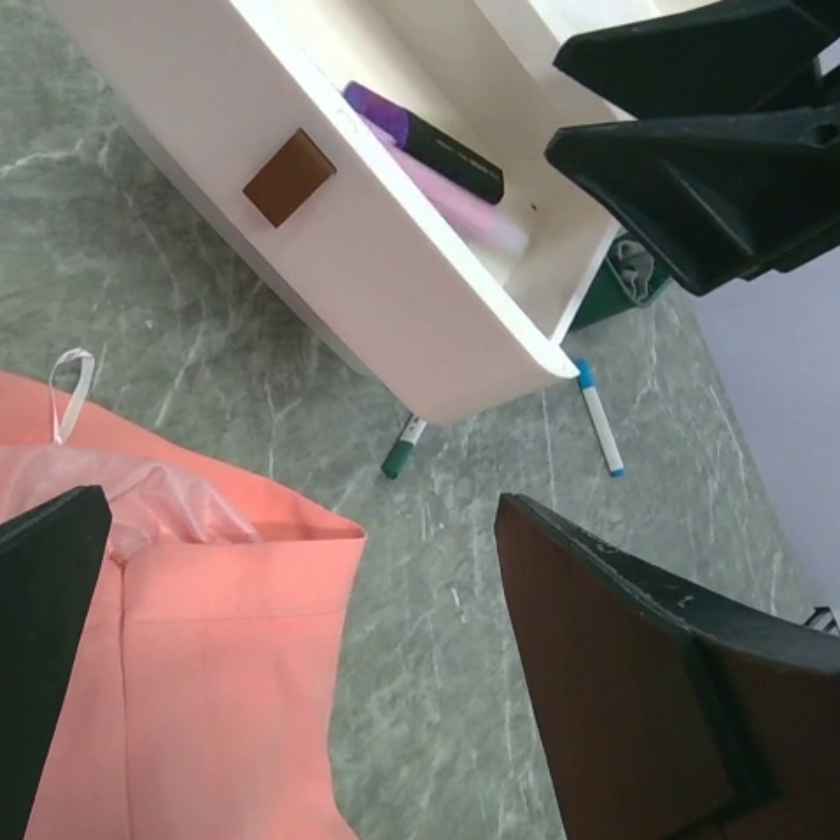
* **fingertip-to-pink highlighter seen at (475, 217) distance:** 0.27 meters
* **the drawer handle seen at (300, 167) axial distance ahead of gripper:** 0.15 meters
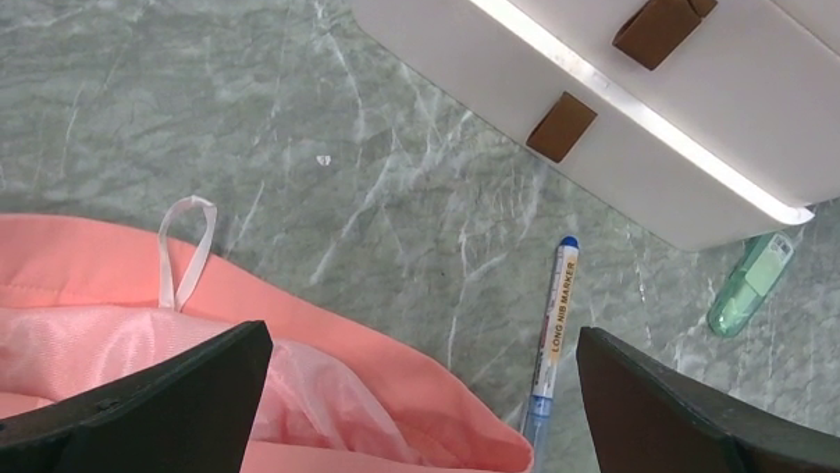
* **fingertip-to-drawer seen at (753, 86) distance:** 0.17 meters
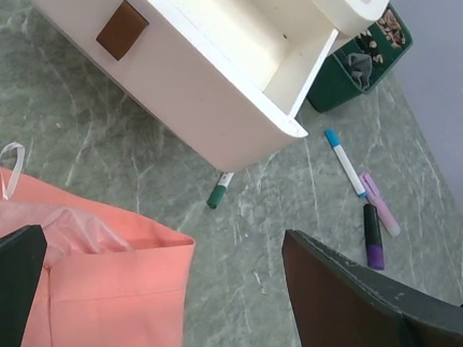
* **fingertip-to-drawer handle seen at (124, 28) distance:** 0.17 meters
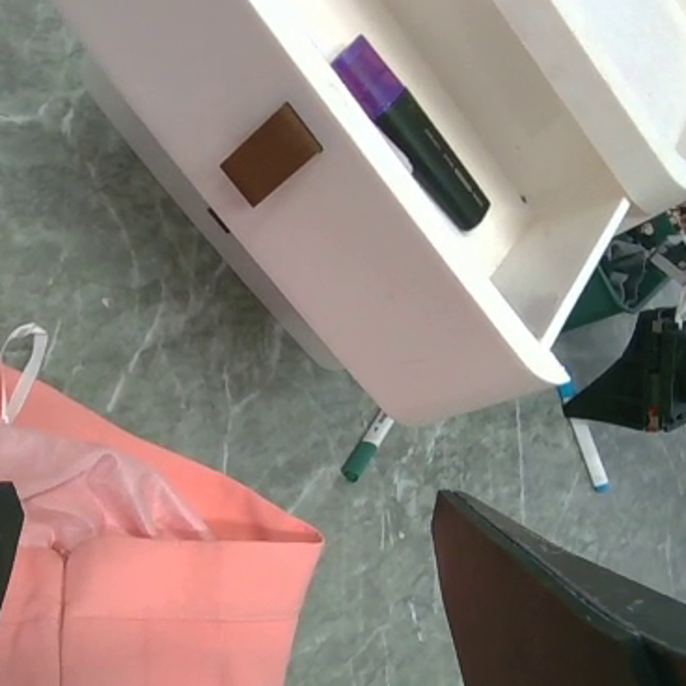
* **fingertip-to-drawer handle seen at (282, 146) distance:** 0.16 meters
